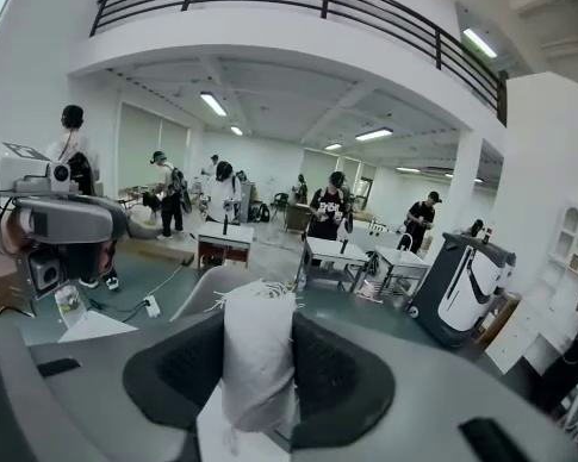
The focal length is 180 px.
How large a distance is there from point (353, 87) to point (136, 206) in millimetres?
4315

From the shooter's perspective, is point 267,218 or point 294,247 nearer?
point 294,247

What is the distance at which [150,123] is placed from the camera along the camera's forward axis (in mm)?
3034

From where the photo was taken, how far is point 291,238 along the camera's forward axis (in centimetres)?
429.1

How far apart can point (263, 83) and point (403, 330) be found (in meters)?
3.792

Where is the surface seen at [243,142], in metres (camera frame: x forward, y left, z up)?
(5.343, 1.419, 2.905)

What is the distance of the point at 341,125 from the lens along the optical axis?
12.140 ft

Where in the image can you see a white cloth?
(255, 378)

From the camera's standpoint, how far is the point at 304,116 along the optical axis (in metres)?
3.602

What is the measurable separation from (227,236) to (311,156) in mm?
4733

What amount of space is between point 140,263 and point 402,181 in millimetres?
7635

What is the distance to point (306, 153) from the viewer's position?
5.546 meters

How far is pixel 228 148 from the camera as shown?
211.47 inches

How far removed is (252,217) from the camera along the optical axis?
4.915 meters

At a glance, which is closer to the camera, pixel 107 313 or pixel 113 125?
pixel 107 313

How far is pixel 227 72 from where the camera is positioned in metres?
1.987

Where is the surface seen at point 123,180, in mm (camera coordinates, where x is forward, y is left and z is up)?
(2638, 3297, 1025)
